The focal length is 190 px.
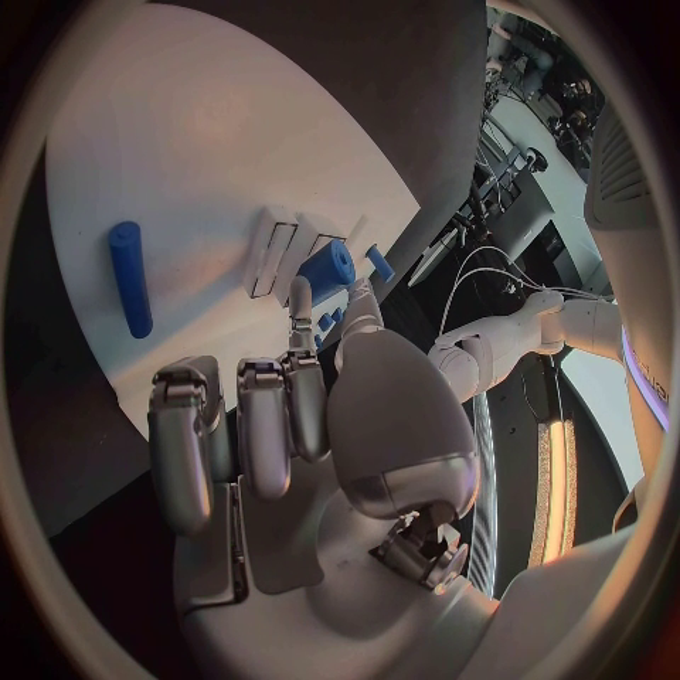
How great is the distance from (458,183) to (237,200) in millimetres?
466

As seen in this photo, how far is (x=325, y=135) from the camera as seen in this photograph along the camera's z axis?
87 millimetres

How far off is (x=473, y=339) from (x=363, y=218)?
265 mm

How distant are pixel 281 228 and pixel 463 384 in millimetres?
308

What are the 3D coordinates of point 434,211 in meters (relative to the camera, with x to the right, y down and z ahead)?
(0.221, -0.228, 0.354)

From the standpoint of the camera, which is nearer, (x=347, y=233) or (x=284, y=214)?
(x=284, y=214)

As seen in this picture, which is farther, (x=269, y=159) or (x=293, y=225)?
(x=293, y=225)

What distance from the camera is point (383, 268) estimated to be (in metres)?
0.234

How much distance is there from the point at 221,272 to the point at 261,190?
51 mm

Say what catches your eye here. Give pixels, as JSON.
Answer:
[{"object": "blue cylinder", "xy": [131, 276]}]

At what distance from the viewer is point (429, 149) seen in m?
0.163

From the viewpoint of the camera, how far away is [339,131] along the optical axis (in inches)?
3.54

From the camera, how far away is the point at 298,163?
9.2cm

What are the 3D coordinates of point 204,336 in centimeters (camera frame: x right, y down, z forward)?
(-10.9, -0.2, 13.8)

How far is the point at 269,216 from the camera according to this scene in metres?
0.100

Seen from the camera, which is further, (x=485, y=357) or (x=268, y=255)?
(x=485, y=357)

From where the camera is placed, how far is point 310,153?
0.301 ft

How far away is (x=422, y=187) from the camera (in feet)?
0.752
